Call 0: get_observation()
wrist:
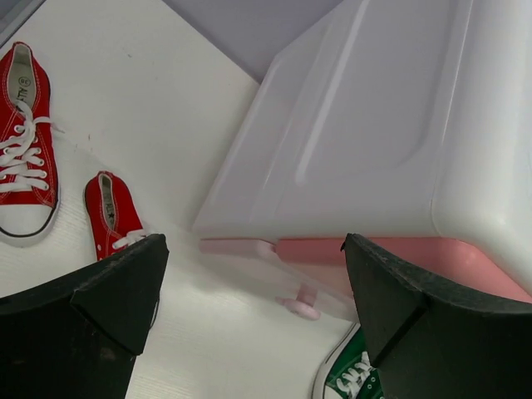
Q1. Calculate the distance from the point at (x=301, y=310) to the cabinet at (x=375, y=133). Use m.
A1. 0.282 metres

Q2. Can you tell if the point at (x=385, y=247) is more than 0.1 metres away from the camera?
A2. yes

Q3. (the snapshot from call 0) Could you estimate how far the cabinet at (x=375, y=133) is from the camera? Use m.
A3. 0.260 metres

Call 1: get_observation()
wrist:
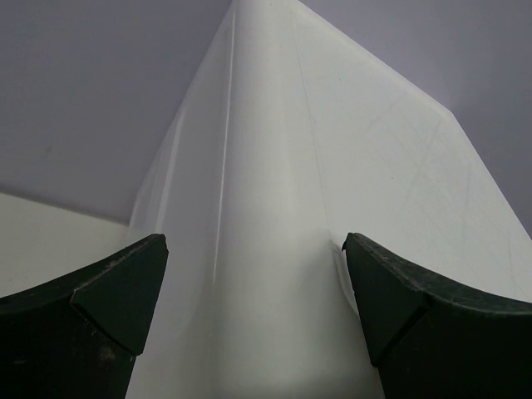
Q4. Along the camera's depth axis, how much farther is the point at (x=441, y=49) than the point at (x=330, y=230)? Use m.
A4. 0.245 metres

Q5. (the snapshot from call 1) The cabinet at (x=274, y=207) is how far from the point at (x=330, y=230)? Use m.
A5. 0.031 metres

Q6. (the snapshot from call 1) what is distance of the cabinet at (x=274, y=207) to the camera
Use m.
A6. 0.140 metres

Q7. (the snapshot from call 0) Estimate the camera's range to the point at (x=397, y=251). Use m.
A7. 0.205 metres

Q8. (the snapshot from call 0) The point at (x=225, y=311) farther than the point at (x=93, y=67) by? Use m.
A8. 0.083 metres

